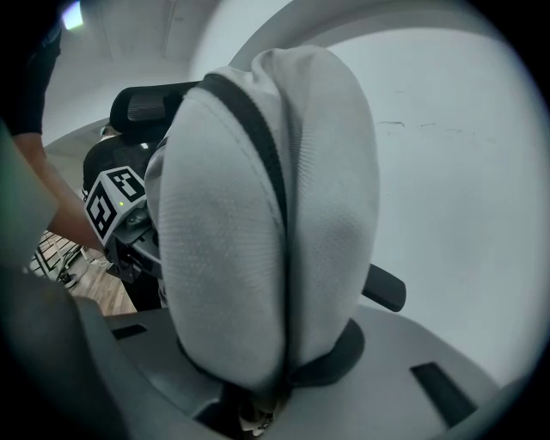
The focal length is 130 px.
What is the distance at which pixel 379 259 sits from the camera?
1.016 ft

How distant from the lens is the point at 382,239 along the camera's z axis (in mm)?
307

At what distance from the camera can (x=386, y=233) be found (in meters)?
0.301
